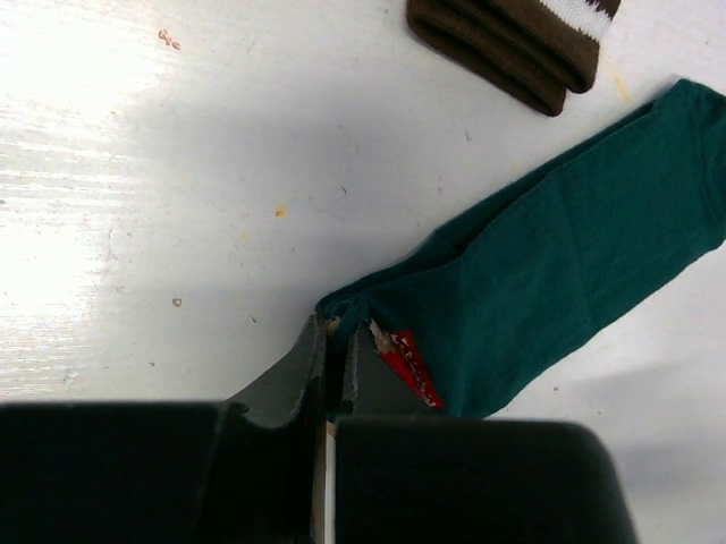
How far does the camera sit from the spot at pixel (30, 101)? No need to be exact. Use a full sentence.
The depth of the spot at pixel (30, 101) is 4in.
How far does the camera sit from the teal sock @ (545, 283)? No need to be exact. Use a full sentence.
The depth of the teal sock @ (545, 283) is 7in.
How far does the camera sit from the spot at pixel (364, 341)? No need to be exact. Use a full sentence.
The depth of the spot at pixel (364, 341) is 5in.
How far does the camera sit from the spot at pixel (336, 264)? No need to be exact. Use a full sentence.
The depth of the spot at pixel (336, 264) is 6in.
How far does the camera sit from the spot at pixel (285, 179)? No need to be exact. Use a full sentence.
The depth of the spot at pixel (285, 179) is 6in.
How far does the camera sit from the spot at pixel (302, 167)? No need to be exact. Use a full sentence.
The depth of the spot at pixel (302, 167) is 6in.
